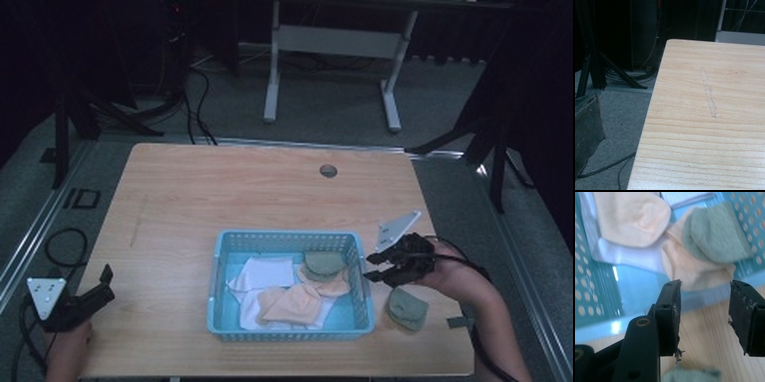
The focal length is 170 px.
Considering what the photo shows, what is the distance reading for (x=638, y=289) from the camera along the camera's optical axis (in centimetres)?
21.7

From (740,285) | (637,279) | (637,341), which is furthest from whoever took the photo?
(637,279)

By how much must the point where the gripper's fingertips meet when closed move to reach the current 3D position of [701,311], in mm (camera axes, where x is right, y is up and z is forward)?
(18, -24, 102)

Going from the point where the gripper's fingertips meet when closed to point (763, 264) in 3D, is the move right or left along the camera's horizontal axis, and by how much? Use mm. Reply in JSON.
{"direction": "right", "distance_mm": 86}

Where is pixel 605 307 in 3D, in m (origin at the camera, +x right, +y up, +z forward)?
(-0.075, -0.024, 0.210)

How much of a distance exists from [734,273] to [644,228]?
126 millimetres

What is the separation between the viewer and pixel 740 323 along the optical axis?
83mm

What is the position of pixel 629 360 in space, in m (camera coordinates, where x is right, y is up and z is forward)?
(-0.012, -0.023, 0.054)

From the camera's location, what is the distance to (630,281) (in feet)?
0.718

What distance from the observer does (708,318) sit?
8.29 inches

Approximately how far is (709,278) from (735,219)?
79 millimetres

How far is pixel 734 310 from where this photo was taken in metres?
0.092

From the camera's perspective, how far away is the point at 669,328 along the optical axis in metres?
0.076

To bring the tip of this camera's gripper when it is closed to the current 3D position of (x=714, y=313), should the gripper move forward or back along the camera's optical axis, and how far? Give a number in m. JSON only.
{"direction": "forward", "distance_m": 0.101}

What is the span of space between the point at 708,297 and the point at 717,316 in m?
0.087

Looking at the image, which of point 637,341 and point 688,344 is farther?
point 688,344

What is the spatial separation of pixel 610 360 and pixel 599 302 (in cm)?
14.7

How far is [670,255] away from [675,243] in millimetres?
18

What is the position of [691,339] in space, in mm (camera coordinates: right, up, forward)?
(27, -64, 207)

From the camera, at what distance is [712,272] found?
19.8cm

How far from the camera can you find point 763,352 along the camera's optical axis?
0.074m

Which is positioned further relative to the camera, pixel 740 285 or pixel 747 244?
pixel 747 244

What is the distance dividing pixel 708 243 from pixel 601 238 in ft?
0.410

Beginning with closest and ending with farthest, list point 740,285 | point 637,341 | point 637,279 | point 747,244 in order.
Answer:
1. point 637,341
2. point 740,285
3. point 747,244
4. point 637,279

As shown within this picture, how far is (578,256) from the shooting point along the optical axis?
0.628 ft

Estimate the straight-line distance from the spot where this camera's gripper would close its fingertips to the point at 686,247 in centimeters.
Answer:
9.7

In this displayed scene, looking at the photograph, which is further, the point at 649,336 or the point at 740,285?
the point at 740,285
